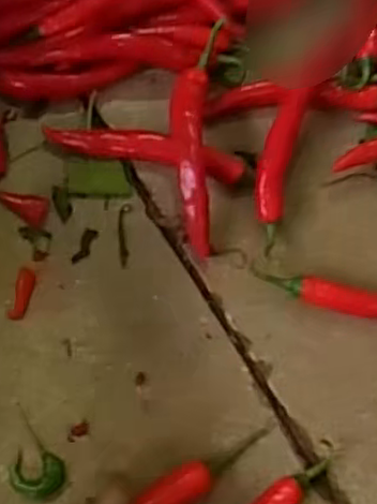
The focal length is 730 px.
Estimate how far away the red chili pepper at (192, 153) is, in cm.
50.8
